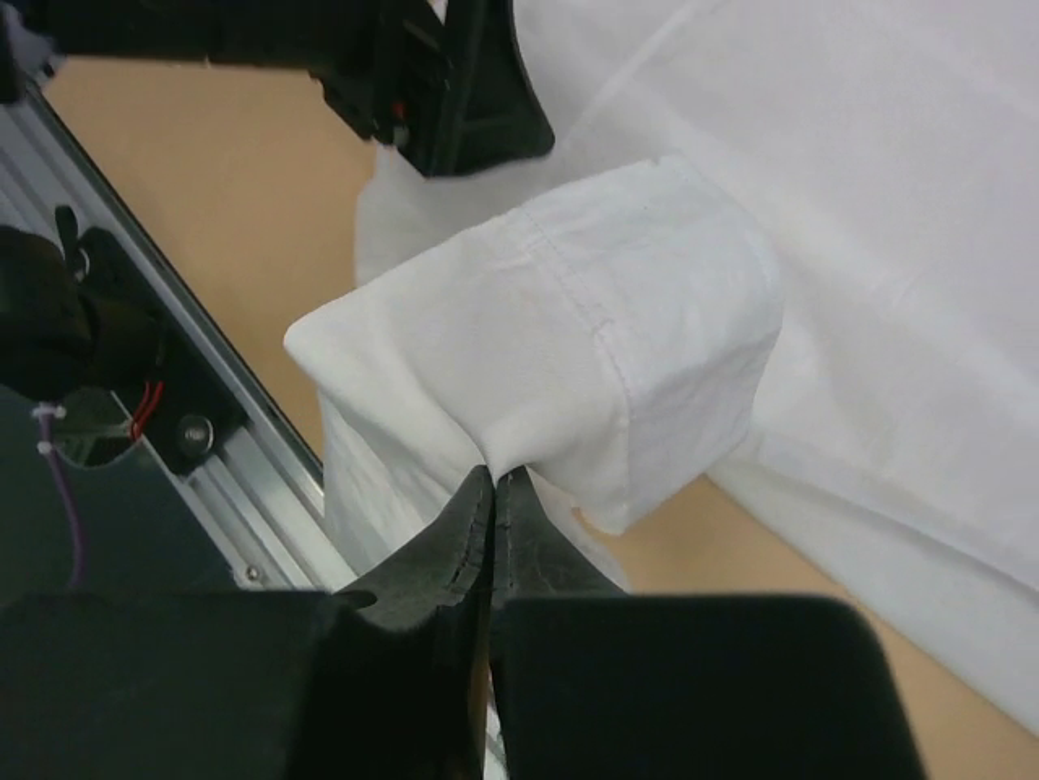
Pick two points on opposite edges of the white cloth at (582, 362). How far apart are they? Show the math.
Actual size ≈ 14.8 cm
Opposite edges: (325, 483), (776, 271)
Size in the image = √((776 - 325)² + (483 - 271)²) = 498 px
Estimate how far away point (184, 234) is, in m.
0.472
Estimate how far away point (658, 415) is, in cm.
16.9
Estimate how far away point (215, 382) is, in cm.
44.9
